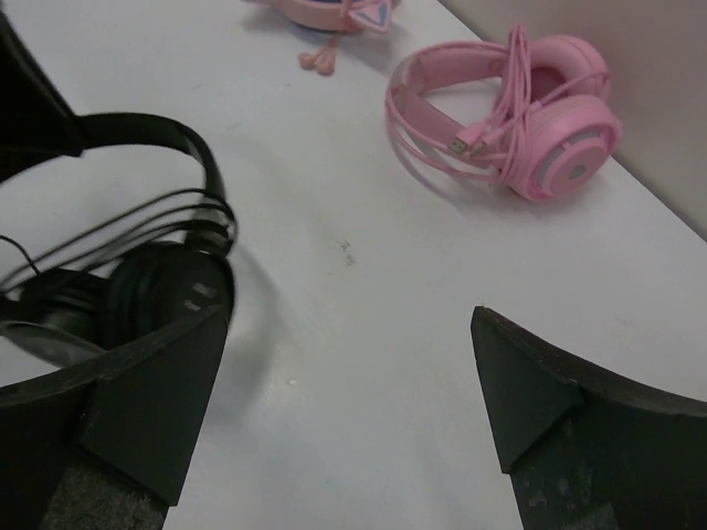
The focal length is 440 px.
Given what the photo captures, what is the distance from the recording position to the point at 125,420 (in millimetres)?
88

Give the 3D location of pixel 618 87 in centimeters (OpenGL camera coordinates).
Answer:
(25.5, 17.4, -42.9)

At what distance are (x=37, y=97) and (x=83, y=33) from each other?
0.285 m

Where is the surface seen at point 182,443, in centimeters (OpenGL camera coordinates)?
(-4.9, -4.9, -11.6)

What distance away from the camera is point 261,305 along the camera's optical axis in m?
0.364

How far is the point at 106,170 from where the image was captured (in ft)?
1.294

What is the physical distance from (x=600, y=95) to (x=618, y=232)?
0.457 feet

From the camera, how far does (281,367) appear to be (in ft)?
1.136

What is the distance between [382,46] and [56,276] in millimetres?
424

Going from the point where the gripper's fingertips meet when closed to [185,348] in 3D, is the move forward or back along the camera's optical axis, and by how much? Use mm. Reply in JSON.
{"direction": "back", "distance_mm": 32}

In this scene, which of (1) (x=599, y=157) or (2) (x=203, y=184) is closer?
(2) (x=203, y=184)

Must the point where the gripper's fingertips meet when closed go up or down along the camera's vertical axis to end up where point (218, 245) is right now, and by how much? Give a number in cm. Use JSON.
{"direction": "up", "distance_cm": 2.8}

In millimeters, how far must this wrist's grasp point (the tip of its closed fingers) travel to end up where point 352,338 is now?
218

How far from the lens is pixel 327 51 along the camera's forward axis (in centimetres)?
48.0

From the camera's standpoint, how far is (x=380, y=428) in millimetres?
337

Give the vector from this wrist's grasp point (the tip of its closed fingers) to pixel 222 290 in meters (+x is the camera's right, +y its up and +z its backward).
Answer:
(-0.071, 0.003, -0.087)

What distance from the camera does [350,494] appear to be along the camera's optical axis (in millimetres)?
317

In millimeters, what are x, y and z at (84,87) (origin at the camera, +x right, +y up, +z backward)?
(-277, 173, -426)

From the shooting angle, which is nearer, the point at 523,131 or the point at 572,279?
the point at 523,131

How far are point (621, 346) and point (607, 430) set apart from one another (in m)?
0.380

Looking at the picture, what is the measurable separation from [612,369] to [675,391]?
5.9 cm

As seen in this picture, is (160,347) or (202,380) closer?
(160,347)

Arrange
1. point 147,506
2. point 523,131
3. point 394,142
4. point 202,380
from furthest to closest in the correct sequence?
point 394,142 > point 523,131 > point 202,380 > point 147,506

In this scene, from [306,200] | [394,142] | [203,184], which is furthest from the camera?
[394,142]

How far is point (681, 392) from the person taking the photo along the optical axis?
0.379 metres

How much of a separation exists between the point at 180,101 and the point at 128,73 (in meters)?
0.064

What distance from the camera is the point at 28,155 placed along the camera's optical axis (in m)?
0.258
